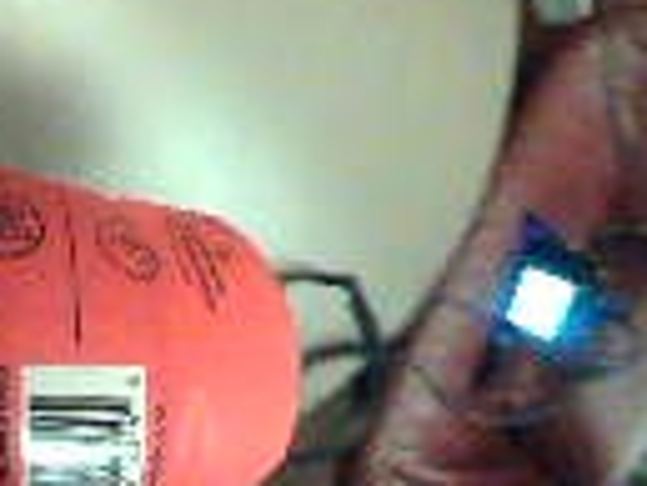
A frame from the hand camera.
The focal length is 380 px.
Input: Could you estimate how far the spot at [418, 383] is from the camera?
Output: That's 45.9 cm.
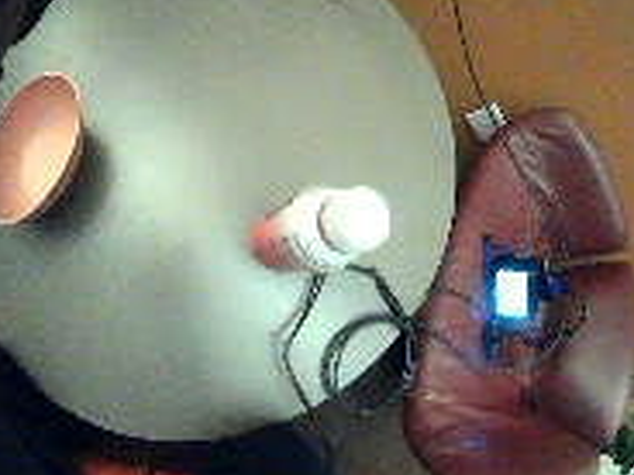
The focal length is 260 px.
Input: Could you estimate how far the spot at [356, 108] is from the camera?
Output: That's 42.0 cm.
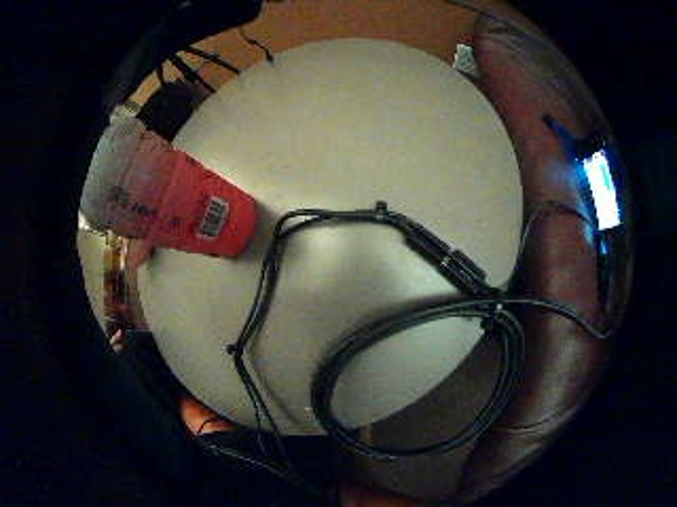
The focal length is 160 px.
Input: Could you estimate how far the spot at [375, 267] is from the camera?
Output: That's 11.5 cm.
